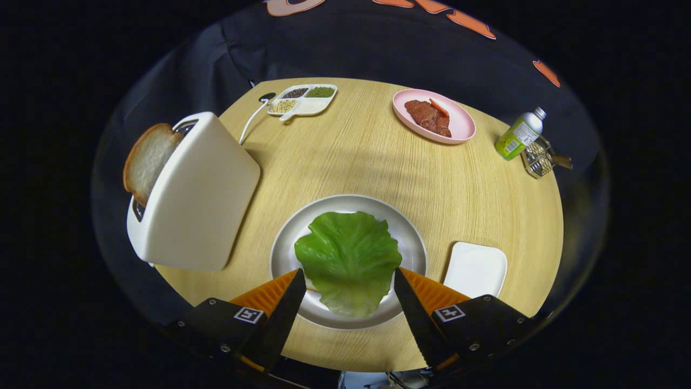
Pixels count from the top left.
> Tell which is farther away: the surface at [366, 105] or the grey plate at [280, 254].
The surface at [366, 105].
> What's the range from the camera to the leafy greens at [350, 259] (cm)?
20.6 cm.
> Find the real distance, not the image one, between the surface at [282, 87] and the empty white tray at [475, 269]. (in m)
0.723 m.
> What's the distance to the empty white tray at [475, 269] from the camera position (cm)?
21.4 cm.
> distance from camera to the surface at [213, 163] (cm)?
16.2 cm.
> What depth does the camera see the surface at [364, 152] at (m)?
0.305 m.
